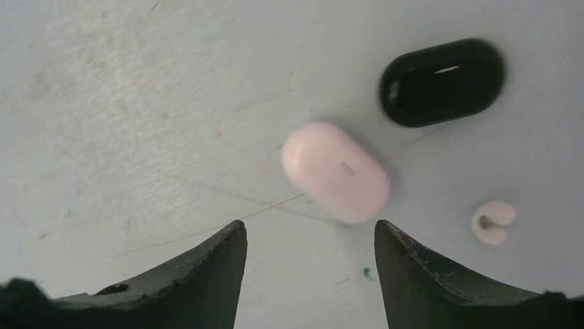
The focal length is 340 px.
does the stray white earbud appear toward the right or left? right
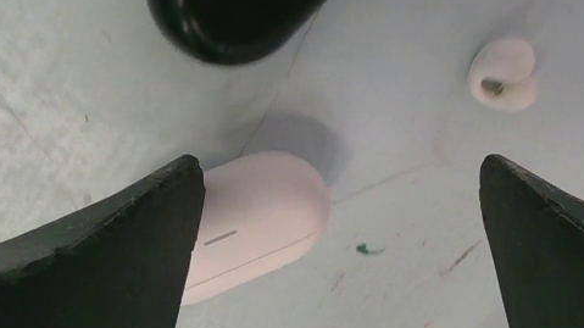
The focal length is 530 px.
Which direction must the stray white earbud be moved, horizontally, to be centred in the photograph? left
